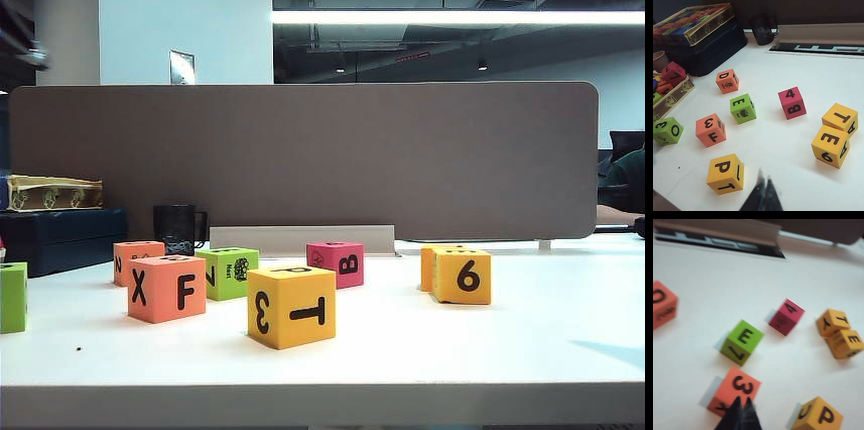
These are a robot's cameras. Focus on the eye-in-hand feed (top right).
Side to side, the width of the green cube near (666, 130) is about eight centimetres.
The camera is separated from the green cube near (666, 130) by fifty centimetres.
